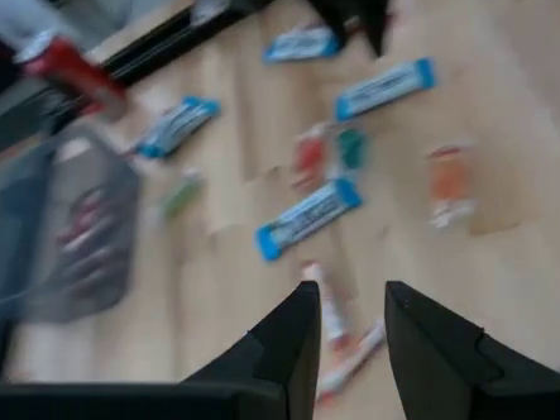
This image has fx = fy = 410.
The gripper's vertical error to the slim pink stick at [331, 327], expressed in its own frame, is 4.4 in down.
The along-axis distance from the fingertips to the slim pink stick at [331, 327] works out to 6.0 in.
